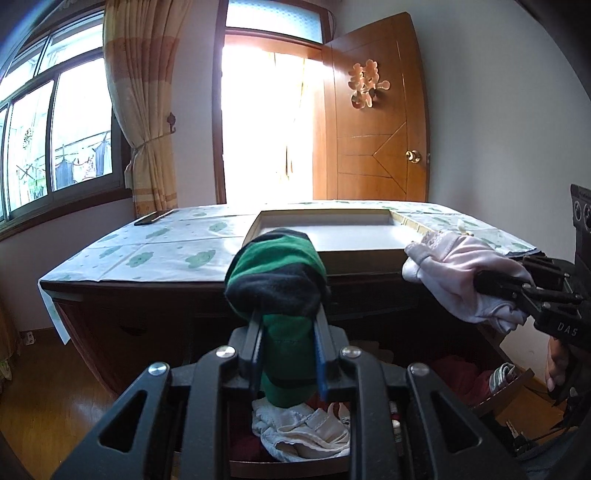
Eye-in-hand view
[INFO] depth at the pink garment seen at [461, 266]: 0.15 meters.
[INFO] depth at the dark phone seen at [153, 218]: 0.59 meters.
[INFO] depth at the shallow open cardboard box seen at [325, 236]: 0.39 meters.
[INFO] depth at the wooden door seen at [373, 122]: 1.09 meters.
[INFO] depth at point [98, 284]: 0.24 meters.
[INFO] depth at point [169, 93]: 0.88 meters.
